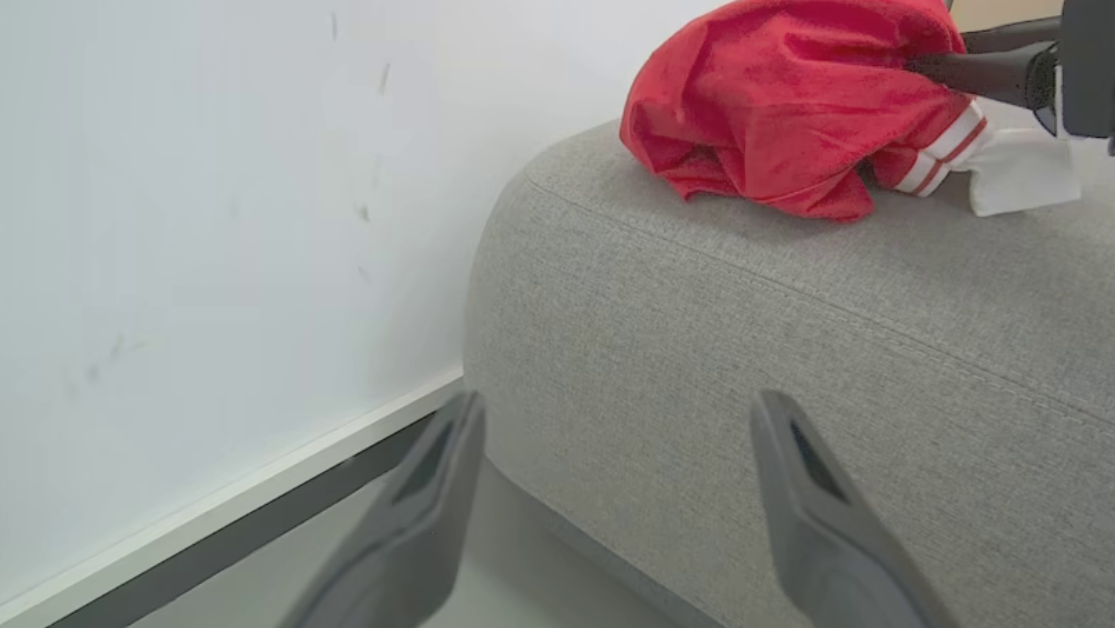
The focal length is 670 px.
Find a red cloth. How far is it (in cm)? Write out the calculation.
Location: (781, 97)
Edge pixels: (655, 172), (959, 39)
Size in the image = sqrt((959 - 655)^2 + (172 - 39)^2) = 332 px
True size ≈ 17.0 cm
Depth = focal length * true size / size in the image = 670 * 17.0 / 332 = 34.3 cm
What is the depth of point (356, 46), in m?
0.448
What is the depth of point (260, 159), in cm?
42.8
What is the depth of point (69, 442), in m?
0.404
